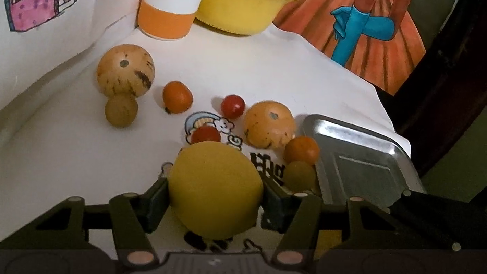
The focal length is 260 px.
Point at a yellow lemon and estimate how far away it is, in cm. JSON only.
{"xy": [215, 187], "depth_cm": 12.1}
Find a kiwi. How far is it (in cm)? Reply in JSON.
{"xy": [122, 108], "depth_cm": 18.6}
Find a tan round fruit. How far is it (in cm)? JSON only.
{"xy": [126, 69], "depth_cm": 19.3}
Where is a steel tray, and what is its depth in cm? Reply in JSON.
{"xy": [360, 162], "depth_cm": 27.4}
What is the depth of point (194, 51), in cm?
32.8
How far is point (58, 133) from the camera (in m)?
0.166
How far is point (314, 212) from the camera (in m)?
0.083
